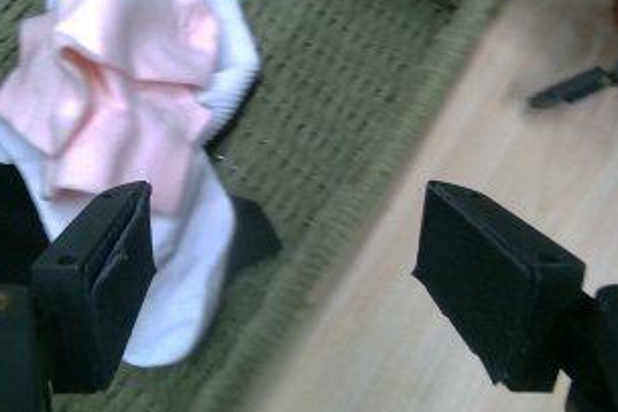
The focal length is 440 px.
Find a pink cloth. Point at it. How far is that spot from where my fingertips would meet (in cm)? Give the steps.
Where the fingertips would meet: at (281, 212), depth ≈ 11.4 cm
Pink cloth: at (96, 96), depth ≈ 18.8 cm
Ahead = object depth − fingertip depth = 18.8 − 11.4 = 7.4 cm
Right of the fingertips ≈ -7.3 cm
Down from the fingertips ≈ -4.5 cm
Distance = √(ahead² + right² + down²) = √(7.4² + (-7.3)² + (-4.5)²) = 11.3 cm
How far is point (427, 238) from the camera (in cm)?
9.7
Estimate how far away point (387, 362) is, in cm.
23.5
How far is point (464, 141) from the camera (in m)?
0.281
